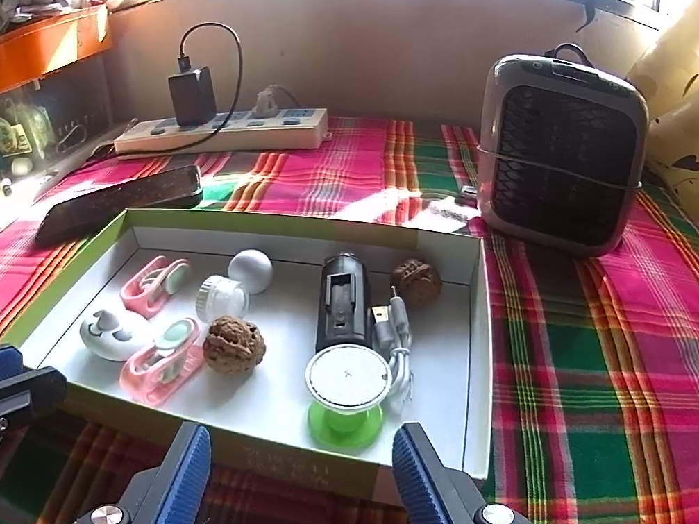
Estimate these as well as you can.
The shallow box at 256,415 vs the white lid at 344,377, which is nearer the lens? Tell me briefly. Answer: The white lid is the nearer one.
Let me know whether the white lid at 344,377 exceeds 20 mm in width. Write 1 for yes and 0 for no. Answer: 1
What's the range from the camera to the orange tray in millimeters? Roughly is fine. Tell me briefly. Answer: It's roughly 381 mm from the lens.
